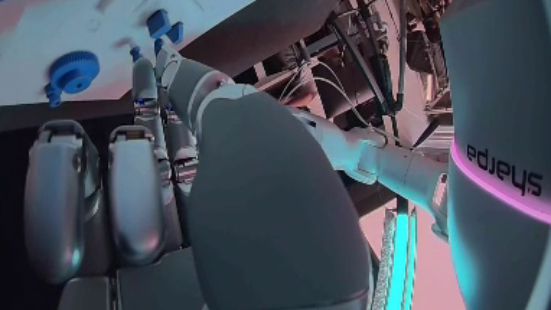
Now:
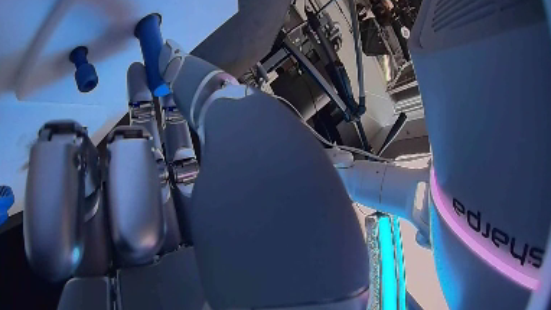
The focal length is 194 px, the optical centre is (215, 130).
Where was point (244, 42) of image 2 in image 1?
[304, 6]
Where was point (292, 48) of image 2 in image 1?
[341, 31]
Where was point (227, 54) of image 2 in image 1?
[289, 11]
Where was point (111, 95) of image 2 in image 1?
[209, 4]
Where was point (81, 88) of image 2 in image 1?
moved
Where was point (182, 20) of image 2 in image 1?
out of view
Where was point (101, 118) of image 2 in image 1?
[191, 24]
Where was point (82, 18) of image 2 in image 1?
out of view
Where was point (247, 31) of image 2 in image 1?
out of view
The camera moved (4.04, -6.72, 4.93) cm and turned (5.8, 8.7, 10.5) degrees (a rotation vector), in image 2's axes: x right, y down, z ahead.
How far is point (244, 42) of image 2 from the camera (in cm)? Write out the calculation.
Match in image 1: (304, 6)
Lens distortion: too large to triangulate
Depth: about 35.2 cm
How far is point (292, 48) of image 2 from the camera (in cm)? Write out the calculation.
Match in image 1: (341, 31)
Lens distortion: too large to triangulate
Depth: about 57.3 cm
